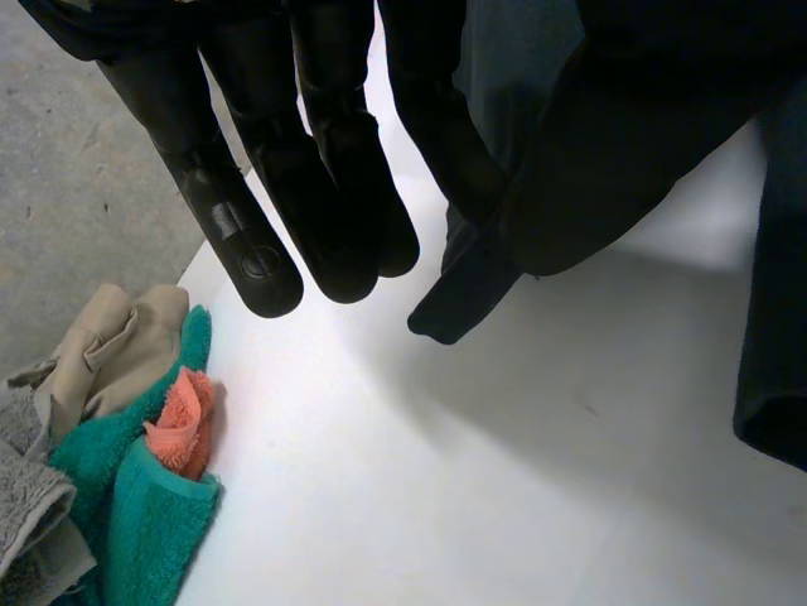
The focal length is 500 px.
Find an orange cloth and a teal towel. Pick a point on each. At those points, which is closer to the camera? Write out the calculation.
Orange cloth: pixel (183, 423), depth ≈ 26.1 cm
Teal towel: pixel (140, 506), depth ≈ 23.5 cm
Comparison: 23.5 < 26.1
Closer: teal towel
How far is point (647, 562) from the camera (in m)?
0.115
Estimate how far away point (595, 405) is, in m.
0.141
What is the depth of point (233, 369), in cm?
31.3
